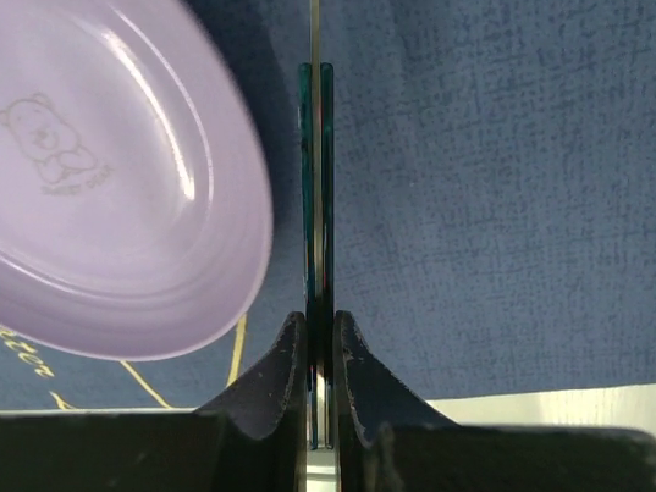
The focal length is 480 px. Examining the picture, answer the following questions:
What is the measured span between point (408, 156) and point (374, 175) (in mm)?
14

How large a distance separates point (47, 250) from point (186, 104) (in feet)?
0.382

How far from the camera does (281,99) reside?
157 mm

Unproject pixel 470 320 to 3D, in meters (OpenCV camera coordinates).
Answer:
(0.061, 0.032, 0.201)

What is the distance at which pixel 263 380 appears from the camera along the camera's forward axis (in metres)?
0.091

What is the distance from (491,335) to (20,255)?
0.221 metres

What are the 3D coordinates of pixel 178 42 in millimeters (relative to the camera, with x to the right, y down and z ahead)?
(-42, -58, 137)

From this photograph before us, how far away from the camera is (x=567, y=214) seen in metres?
0.162

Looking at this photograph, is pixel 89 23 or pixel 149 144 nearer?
pixel 89 23

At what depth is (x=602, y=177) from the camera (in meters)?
0.151

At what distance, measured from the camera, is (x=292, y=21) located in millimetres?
142

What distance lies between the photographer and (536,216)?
0.165 m

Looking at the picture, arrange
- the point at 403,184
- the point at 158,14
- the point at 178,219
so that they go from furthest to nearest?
1. the point at 178,219
2. the point at 403,184
3. the point at 158,14

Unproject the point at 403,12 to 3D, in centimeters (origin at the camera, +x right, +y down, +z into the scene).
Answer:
(2.1, -6.5, 13.4)

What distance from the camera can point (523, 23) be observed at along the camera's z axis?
0.129 metres

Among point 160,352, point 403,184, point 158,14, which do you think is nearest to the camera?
point 158,14

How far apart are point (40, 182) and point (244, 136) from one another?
0.110 m

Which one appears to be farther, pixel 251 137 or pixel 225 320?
pixel 225 320

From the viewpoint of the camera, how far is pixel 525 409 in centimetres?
23.3

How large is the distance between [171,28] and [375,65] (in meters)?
0.059

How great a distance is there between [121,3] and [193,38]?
32mm

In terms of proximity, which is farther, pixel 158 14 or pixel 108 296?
pixel 108 296

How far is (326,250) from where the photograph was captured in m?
0.124
